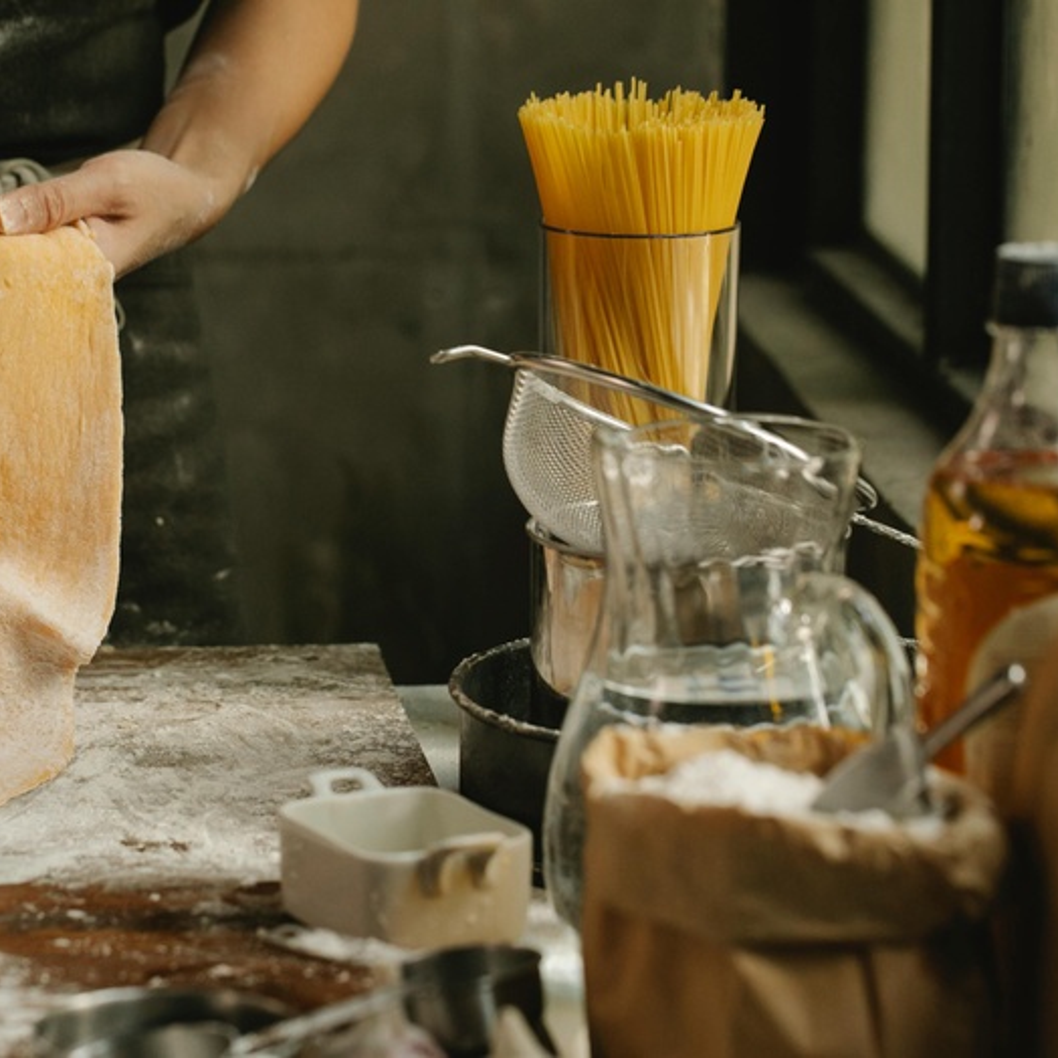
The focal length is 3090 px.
Could you tell me the width of the glass pitcher located at (x=721, y=602)?
[1] 0.11 meters [2] 0.23 meters [3] 0.16 meters [4] 0.07 meters
-> 3
How long is the glass pitcher located at (x=721, y=602)?
[1] 0.53 meters [2] 0.25 meters
-> 2
Which object lies further away from the lens, the fine mesh strainer located at (x=574, y=427) or the glass pitcher located at (x=721, y=602)?
[1] the glass pitcher [2] the fine mesh strainer
-> 2
